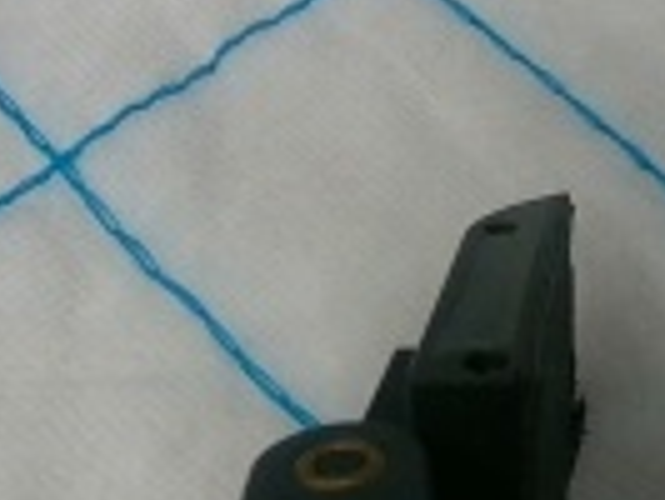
Find the depth of the spot at 267,167. Tell me briefly.
The spot at 267,167 is at a depth of 135 mm.

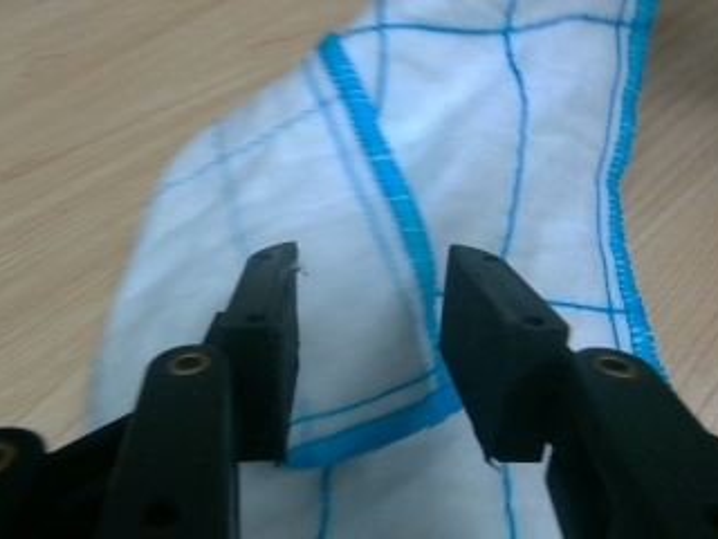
Find the depth of the spot at 496,162. Tell me briefly.
The spot at 496,162 is at a depth of 181 mm.

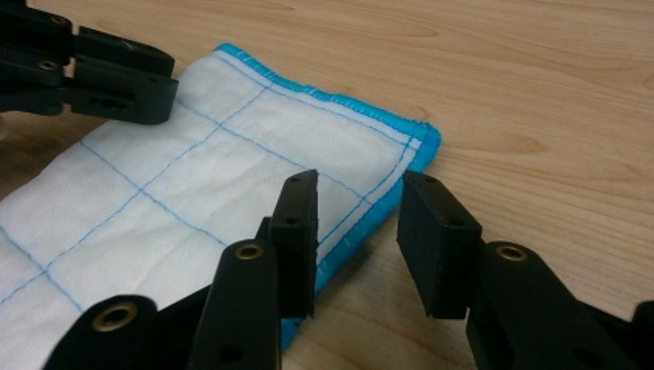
Find the depth of the spot at 546,144. Tell me briefly.
The spot at 546,144 is at a depth of 142 mm.

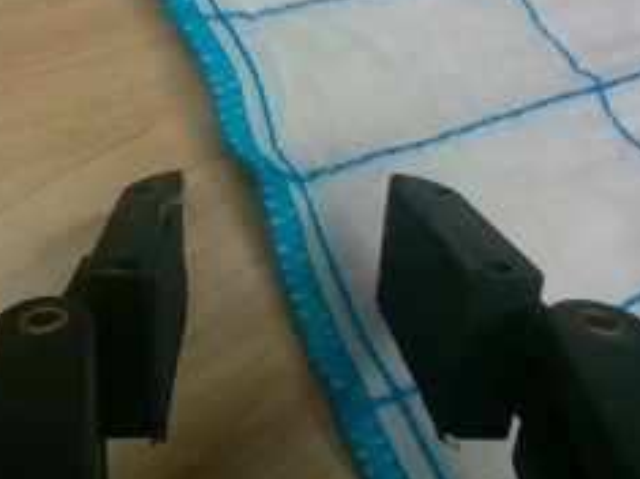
Find the depth of the spot at 53,287. Tell me briefly.
The spot at 53,287 is at a depth of 104 mm.

